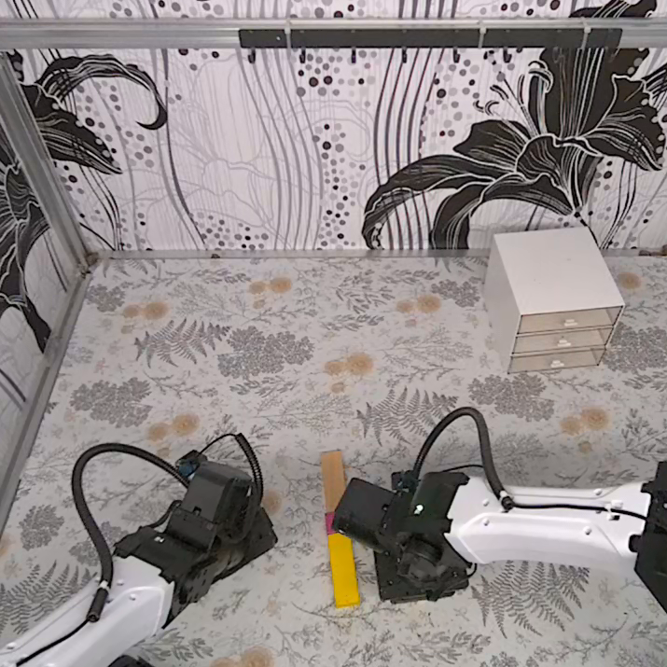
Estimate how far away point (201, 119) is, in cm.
106.5
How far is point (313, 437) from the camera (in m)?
1.001
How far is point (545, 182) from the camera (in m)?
1.167
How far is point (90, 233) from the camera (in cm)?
123.7
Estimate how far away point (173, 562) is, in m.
0.618
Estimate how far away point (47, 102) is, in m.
1.035
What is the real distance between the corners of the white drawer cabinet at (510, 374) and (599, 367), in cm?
14.9
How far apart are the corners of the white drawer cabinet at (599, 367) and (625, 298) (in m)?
0.143
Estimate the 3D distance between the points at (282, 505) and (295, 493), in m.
0.024
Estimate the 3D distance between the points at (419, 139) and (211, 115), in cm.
33.1
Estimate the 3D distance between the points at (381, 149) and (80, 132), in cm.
47.6
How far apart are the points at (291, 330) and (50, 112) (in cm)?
50.1
